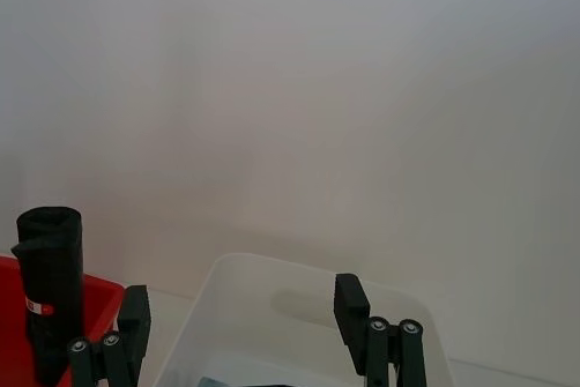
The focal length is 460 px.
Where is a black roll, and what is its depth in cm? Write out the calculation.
Pixel: (46, 250)
Edges: (26, 298), (82, 296)
Span in the image = √((82 - 26)² + (298 - 296)²) = 56 px
Physical span ≈ 4.3 cm
Depth = focal length · physical span / span in the image = 460 · 4.3 / 56 = 35.3 cm
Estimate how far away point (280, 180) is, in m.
0.471
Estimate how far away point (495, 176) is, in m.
0.431
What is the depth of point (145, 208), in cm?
51.2
